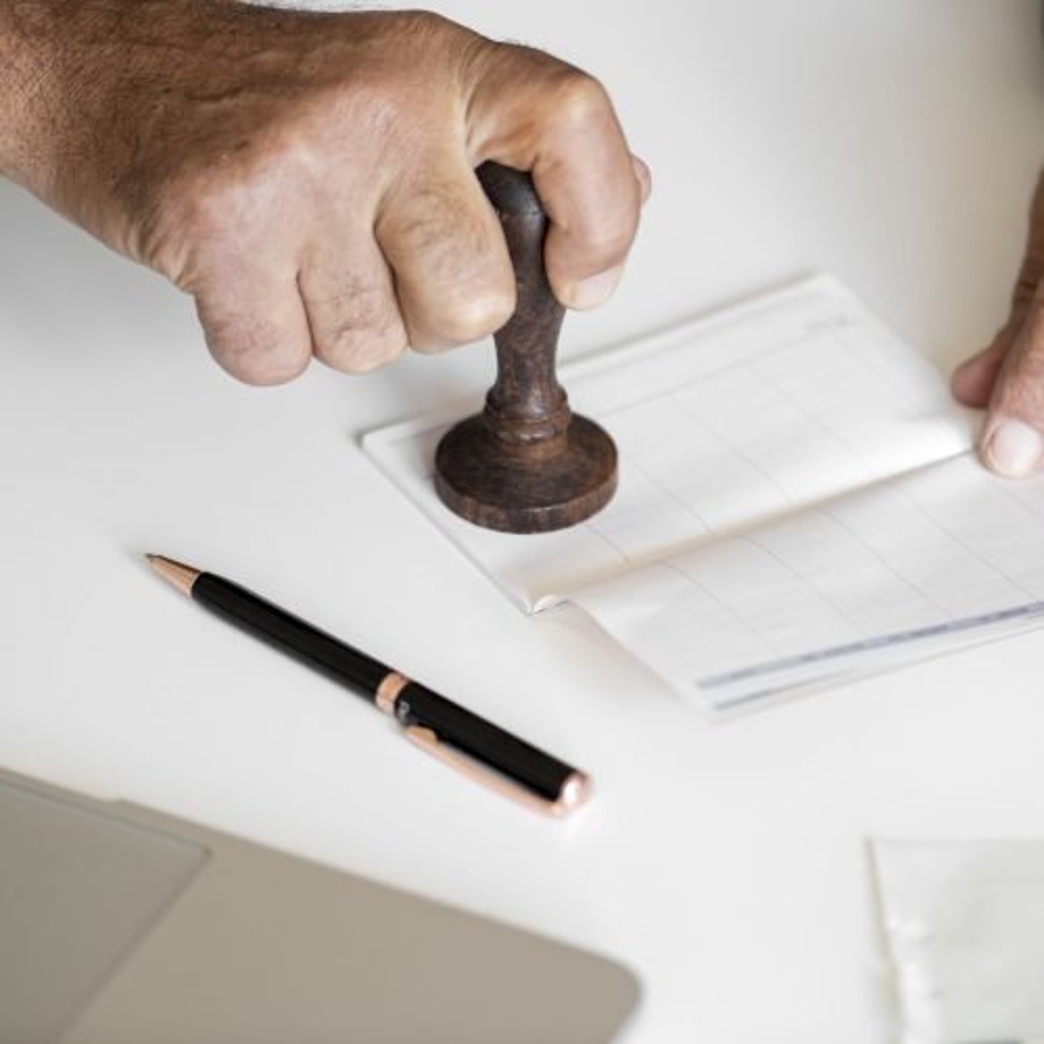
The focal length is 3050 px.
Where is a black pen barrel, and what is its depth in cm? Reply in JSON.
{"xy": [289, 633], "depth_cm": 76.8}
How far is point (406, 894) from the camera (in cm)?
69.2
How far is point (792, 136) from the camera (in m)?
0.984
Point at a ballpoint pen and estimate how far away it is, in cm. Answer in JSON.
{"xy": [395, 698], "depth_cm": 74.4}
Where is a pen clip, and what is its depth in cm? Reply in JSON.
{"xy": [497, 779], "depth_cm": 72.9}
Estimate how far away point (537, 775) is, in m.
0.724
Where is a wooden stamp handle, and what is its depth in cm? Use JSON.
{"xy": [529, 328], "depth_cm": 80.0}
